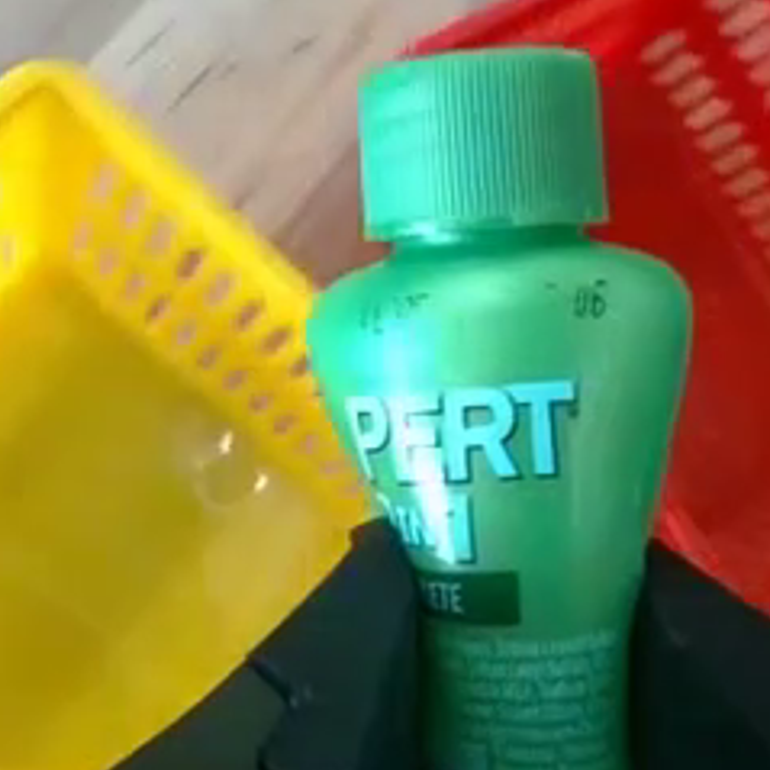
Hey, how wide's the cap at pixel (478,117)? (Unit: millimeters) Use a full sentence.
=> The cap at pixel (478,117) is roughly 14 millimeters across.
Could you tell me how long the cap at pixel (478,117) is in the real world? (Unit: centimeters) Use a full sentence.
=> The object referred to as the cap at pixel (478,117) is roughly 2.0 centimeters long.
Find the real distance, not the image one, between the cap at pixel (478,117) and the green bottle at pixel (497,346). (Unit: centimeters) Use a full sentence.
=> Going straight from the cap at pixel (478,117) to the green bottle at pixel (497,346) covers 1.8 centimeters.
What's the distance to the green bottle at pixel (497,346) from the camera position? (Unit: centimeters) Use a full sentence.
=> Along the camera's viewing axis, the green bottle at pixel (497,346) is 8.0 centimeters out.
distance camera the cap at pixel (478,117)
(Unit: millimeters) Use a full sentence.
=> The cap at pixel (478,117) sits 82 millimeters from the camera.
